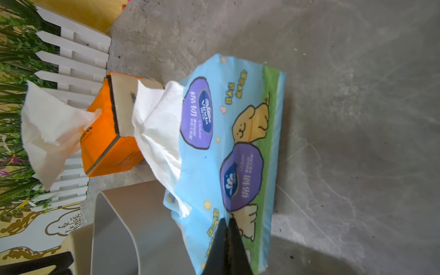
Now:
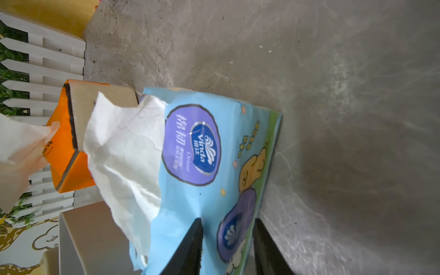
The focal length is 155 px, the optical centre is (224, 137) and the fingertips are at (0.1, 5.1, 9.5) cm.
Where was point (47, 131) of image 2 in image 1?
[91, 116]
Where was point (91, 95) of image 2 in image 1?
[129, 86]
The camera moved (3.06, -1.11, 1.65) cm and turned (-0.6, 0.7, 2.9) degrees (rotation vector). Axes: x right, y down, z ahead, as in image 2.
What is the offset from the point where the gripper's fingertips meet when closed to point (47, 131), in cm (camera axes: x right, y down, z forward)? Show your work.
Same point in image 1: (91, 116)
Lens distortion: small
Without the rotation = (91, 116) rotated by (0.6, -0.7, -2.9) degrees = (87, 121)
Shift in x = 87 - 47 = 40 px
Pixels from centre = 87 - 224 = -137 px
Depth = (focal length * move right - pixels from centre * move ahead) / shift = (155 * 3.06 - (-137) * 1.65) / 40 = (474.3 - (-226.05)) / 40 = 700.35 / 40 = 17.5 cm
Right of the camera = (x - centre x) * depth / focal length = (47 - 224) * 17.5 / 155 = -20.0 cm
Down from the camera = (y - centre y) * depth / focal length = (131 - 137) * 17.5 / 155 = -0.7 cm
From the fingertips = (right, down, depth) - fingertips = (-20.0, -0.7, 17.5) - (0.1, 5.1, 9.5) = (-20.1, -5.8, 8.0) cm
Between the fingers? no
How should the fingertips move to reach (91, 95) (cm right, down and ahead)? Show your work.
Same point in image 1: (129, 86)
Lens distortion: small
Without the rotation = (129, 86) rotated by (0.6, -0.7, -2.9) degrees = (124, 89)
Shift in x = 124 - 91 = 33 px
Pixels from centre = 124 - 224 = -100 px
Depth = (focal length * move right - pixels from centre * move ahead) / shift = (155 * 3.06 - (-100) * 1.65) / 33 = (474.3 - (-165)) / 33 = 639.3 / 33 = 19.4 cm
Right of the camera: about -16.7 cm
Down from the camera: about -4.9 cm
From the fingertips = (right, down, depth) - fingertips = (-16.7, -4.9, 19.4) - (0.1, 5.1, 9.5) = (-16.8, -10.0, 9.9) cm
Between the fingers? no
